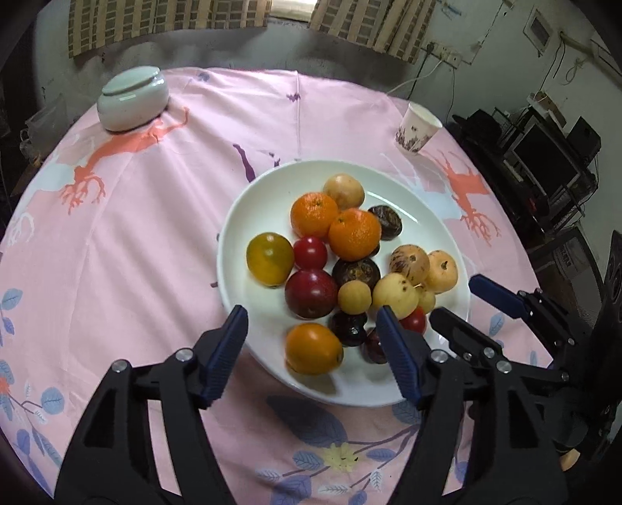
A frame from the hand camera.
Query: Would choosing the dark red plum be an error if the request was for whichever of the dark red plum and the pale green lidded jar is further left in the image?
Result: Yes
Query: Say the pale green lidded jar is blown rightward. Does it drift toward the middle or the edge of the image?
Result: The middle
